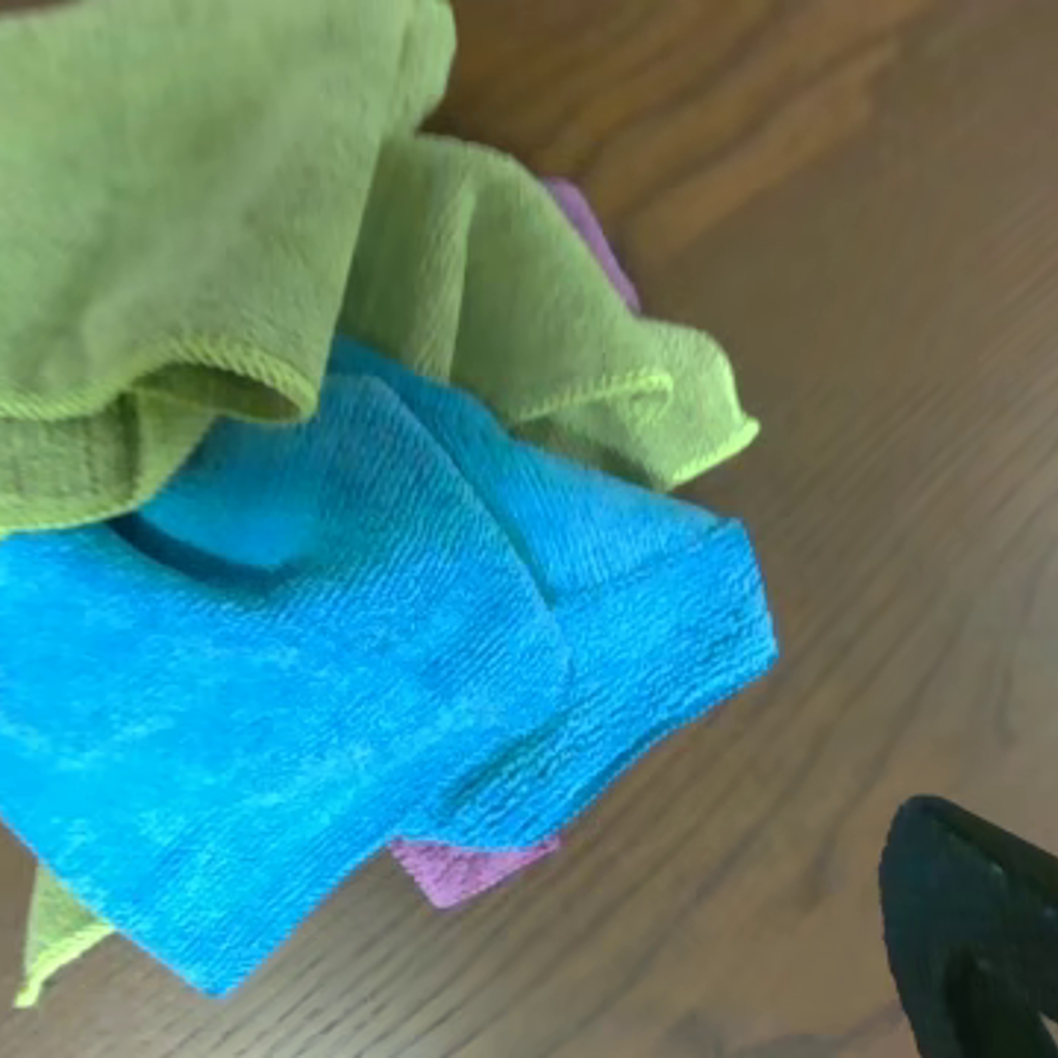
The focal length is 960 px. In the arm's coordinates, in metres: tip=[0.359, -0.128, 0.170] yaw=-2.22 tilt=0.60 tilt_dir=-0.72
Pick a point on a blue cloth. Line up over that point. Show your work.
Blue cloth: at (318, 662)
Going straight down, the gripper lands at: (384, 769)
Offset right in the image ≈ -0.014 m
Offset up in the image ≈ 0.023 m
Image right, in the arm's axes = (cos(yaw), sin(yaw)) = (cos(-2.22), sin(-2.22)) = (-0.605, -0.797)
Image up, in the arm's axes = (-sin(yaw), cos(yaw)) = (0.797, -0.605)
Move = offset right × image right + offset up × image up = -0.014 × (-0.605, -0.797) + 0.023 × (0.797, -0.605) = (0.027, -0.003) m
Target = tip + move = (0.359, -0.128) + (0.027, -0.003) = (0.386, -0.131) m
Length of the move = √(0.027² + (-0.003)²) = 0.027 m
Lined up to begin with (within 0.02 m)? 0.027 ≥ 0.02, so no
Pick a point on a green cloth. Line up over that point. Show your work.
Green cloth: at (142, 189)
Going straight down, the gripper lands at: (384, 769)
Offset right in the image ≈ -0.052 m
Offset up in the image ≈ 0.121 m
Image right, in the arm's axes = (cos(yaw), sin(yaw)) = (cos(-2.22), sin(-2.22)) = (-0.605, -0.797)
Image up, in the arm's axes = (-sin(yaw), cos(yaw)) = (0.797, -0.605)
Move = offset right × image right + offset up × image up = -0.052 × (-0.605, -0.797) + 0.121 × (0.797, -0.605) = (0.128, -0.032) m
Target = tip + move = (0.359, -0.128) + (0.128, -0.032) = (0.487, -0.160) m
Length of the move = √(0.128² + (-0.032)²) = 0.132 m
Lined up to begin with (within 0.02 m)? 0.132 ≥ 0.02, so no
